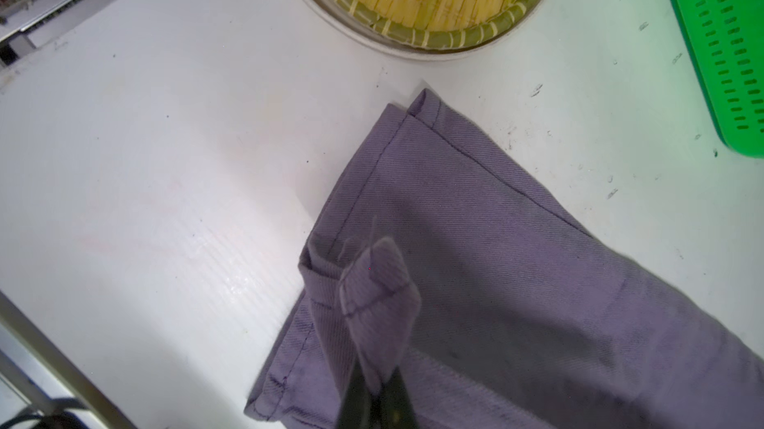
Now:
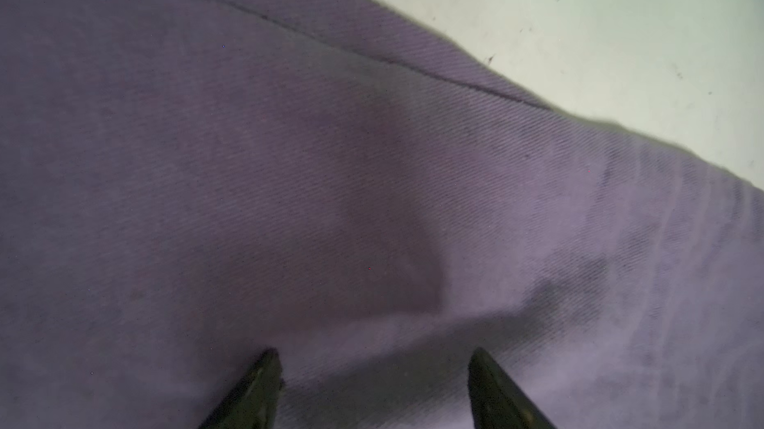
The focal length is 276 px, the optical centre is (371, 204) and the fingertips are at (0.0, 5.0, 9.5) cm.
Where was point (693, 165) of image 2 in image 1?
[685, 303]
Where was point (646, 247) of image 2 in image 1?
[643, 341]
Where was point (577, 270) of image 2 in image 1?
[596, 336]
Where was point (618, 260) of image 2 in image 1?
[622, 341]
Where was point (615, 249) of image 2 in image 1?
[621, 334]
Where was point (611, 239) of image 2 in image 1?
[620, 327]
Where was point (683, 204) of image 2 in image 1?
[676, 327]
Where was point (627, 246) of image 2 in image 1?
[630, 335]
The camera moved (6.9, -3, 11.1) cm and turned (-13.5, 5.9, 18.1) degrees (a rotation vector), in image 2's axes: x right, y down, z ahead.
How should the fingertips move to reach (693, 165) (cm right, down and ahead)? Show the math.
Same point in image 1: (685, 303)
Lens distortion: small
Without the rotation = (685, 303) rotated by (13.5, -5.9, -18.1) degrees = (627, 144)
Disparity in x = 627 - 693 = -66 px
Pixels from centre = 627 - 371 = 256 px
Depth = (focal length * move right - pixels from centre * move ahead) / disparity = (276 * 6.9 - 256 * 11.1) / (-66) = (1904.4 - 2841.6) / (-66) = -937.2 / (-66) = 14.2 cm
Right of the camera: about 16.7 cm
Down from the camera: about -1.9 cm
From the fingertips = (right, down, depth) - fingertips = (16.7, -1.9, 14.2) - (0.0, 5.0, 9.5) = (16.7, -6.9, 4.7) cm
Between the fingers? no
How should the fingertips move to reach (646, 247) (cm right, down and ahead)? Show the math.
Same point in image 1: (643, 341)
Lens distortion: small, but non-square pixels can throw off triangulation
Depth: about 12.7 cm
Right of the camera: about 12.7 cm
Down from the camera: about 1.8 cm
From the fingertips = (right, down, depth) - fingertips = (12.7, 1.8, 12.7) - (0.0, 5.0, 9.5) = (12.7, -3.2, 3.2) cm
Between the fingers? no
